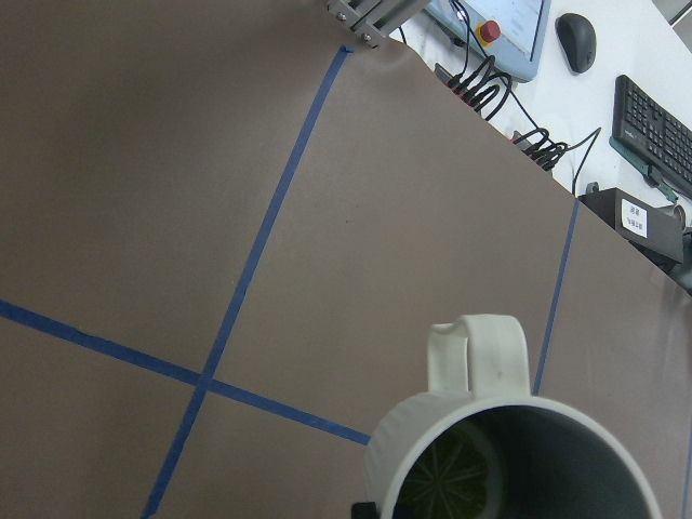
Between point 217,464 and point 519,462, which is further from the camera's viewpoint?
point 217,464

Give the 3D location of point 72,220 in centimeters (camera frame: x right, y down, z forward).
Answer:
(-19.7, -3.1, 36.2)

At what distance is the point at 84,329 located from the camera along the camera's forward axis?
0.359m

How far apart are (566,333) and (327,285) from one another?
36.7 cm

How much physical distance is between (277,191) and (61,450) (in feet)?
0.848

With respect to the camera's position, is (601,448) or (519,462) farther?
(519,462)

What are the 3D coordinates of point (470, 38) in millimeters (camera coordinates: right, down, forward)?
(181, -327, 732)

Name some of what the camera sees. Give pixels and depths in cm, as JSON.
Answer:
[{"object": "lemon", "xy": [451, 481], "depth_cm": 20.7}]

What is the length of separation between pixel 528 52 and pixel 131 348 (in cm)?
73.4

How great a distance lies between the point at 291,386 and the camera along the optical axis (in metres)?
0.441

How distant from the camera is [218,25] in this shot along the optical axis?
17.30 inches

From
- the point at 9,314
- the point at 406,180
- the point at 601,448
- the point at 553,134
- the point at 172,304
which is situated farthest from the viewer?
the point at 553,134

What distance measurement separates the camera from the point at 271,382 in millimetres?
431

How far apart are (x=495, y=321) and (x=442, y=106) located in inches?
18.18

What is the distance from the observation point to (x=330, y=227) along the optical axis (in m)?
0.480

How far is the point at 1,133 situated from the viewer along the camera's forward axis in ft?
1.128

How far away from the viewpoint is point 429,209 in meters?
0.552

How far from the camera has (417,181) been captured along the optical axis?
547 millimetres
